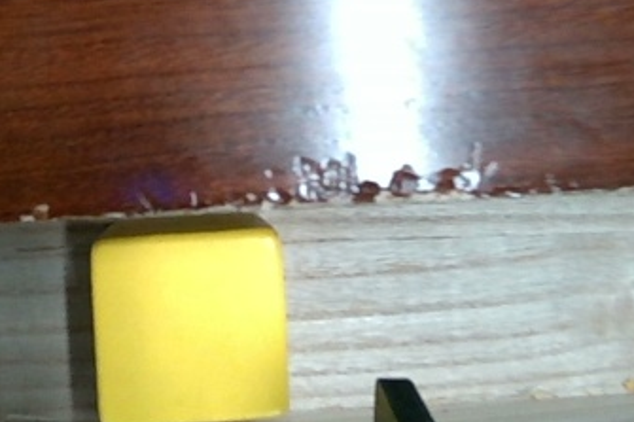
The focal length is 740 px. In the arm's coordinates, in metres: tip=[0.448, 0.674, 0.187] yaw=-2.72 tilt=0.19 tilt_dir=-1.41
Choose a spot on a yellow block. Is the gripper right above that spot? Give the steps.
Yellow block: pixel (192, 286)
Where the gripper would land: (167, 371)
Gap right in the picture: about 0.006 m
Gap up in the picture: about 0.021 m
Picture right, in the arm's axes = (cos(yaw), sin(yaw)) = (cos(-2.72), sin(-2.72)) = (-0.912, -0.409)
Picture up, in the arm's axes = (-sin(yaw), cos(yaw)) = (0.409, -0.912)
Move = gap right * picture right + gap up * picture up = 0.006 * (-0.912, -0.409) + 0.021 * (0.409, -0.912) = (0.003, -0.022) m
Target = tip + move = (0.448, 0.674) + (0.003, -0.022) = (0.451, 0.652) m
Length of the move = sqrt(0.003^2 + (-0.022)^2) = 0.022 m
Lined up (within 0.02 m)? 0.022 >= 0.02, so no
